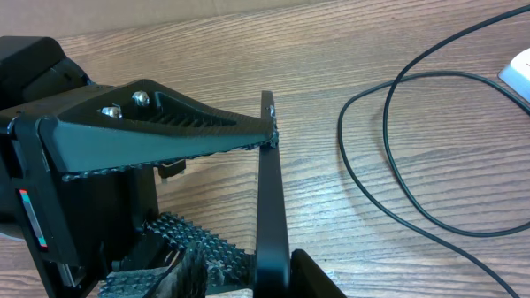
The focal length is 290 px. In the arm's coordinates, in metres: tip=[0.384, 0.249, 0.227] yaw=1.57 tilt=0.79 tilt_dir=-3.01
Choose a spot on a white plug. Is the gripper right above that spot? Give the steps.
White plug: pixel (518, 74)
Spot straight below the gripper: (281, 265)
Error right in the image ≈ 0.276 m
Error up in the image ≈ 0.205 m
Image right, in the arm's axes = (cos(yaw), sin(yaw)) = (cos(1.57), sin(1.57)) = (0.001, 1.000)
Image up, in the arm's axes = (-sin(yaw), cos(yaw)) = (-1.000, 0.001)
Move = error right * image right + error up * image up = 0.276 * (0.001, 1.000) + 0.205 * (-1.000, 0.001) = (-0.205, 0.276) m
New position = tip + move = (0.384, 0.249) + (-0.205, 0.276) = (0.179, 0.525) m
Distance to move = sqrt((-0.205)^2 + 0.276^2) = 0.344 m
Lined up (within 0.02 m)? 0.344 >= 0.02, so no
